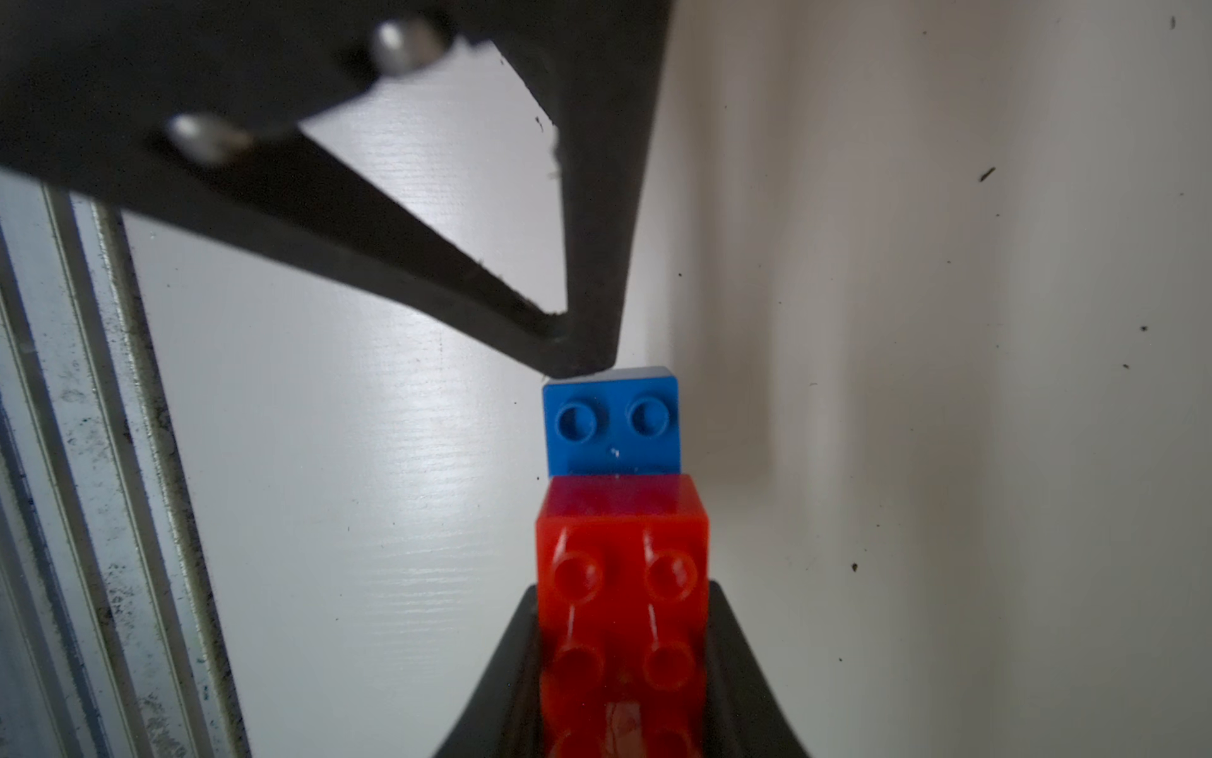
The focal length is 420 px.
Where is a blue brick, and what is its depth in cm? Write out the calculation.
Position in the image: (613, 427)
Opposite edges: (544, 425), (678, 420)
Size in pixels = √((678 − 544)² + (425 − 420)²) = 134 px
Actual size ≈ 2.9 cm
Distance = focal length × actual size ÷ size in pixels = 420 × 2.9 ÷ 134 = 9.1 cm
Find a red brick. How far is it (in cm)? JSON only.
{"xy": [623, 590], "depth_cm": 7.6}
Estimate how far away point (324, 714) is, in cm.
22.0
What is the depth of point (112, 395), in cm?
18.9
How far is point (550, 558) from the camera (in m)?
0.076
